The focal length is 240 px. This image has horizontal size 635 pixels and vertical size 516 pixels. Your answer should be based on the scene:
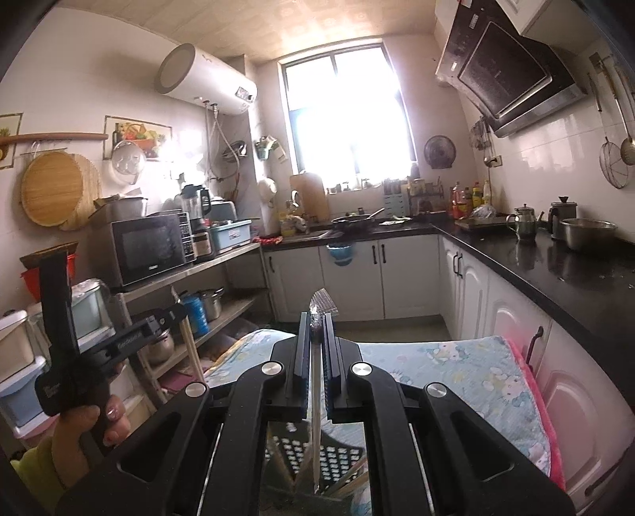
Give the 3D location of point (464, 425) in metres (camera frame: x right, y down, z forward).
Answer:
(0.044, 0.048, 0.049)

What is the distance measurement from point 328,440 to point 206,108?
2098mm

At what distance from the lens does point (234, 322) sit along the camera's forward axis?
1.532 meters

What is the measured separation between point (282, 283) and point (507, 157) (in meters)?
1.880

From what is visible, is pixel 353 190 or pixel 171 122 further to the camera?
pixel 353 190

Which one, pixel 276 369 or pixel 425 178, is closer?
pixel 276 369

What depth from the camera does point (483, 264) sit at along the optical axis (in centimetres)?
73.7

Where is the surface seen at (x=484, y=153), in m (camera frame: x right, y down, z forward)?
(1.334, -0.849, 1.444)

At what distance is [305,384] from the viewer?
0.075m

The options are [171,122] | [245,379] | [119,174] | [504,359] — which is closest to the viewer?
[245,379]

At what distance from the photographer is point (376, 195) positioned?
2.051 meters

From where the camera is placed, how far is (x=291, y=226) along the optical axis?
2.130 m

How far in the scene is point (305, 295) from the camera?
71.70 inches

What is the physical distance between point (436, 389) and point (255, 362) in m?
0.635

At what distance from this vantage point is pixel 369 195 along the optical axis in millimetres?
2070

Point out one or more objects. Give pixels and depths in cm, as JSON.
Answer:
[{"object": "dark perforated basket", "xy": [337, 464], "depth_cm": 22.9}]

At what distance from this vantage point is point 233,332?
144.7 cm

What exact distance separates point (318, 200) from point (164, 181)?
51.84 inches
